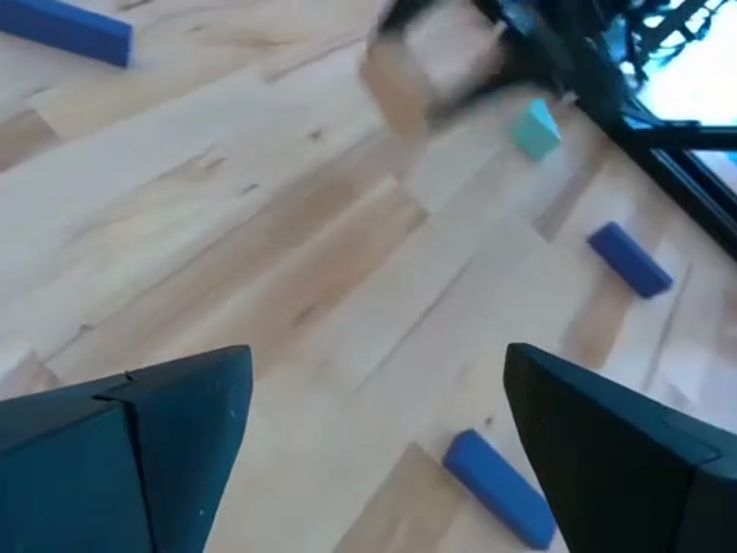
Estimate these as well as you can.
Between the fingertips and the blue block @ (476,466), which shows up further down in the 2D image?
In the 2D image, the blue block @ (476,466) appears further down.
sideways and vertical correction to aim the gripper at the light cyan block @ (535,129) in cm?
You'd go 17.6 cm right and 3.1 cm up.
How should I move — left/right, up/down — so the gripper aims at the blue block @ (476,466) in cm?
7.2 cm right and 14.3 cm down should do it.
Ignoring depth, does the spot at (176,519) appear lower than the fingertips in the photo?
Yes.
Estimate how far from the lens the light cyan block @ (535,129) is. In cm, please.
About 46.2 cm from the camera.
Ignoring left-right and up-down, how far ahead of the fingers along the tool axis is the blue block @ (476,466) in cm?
About 13.8 cm along the axis.
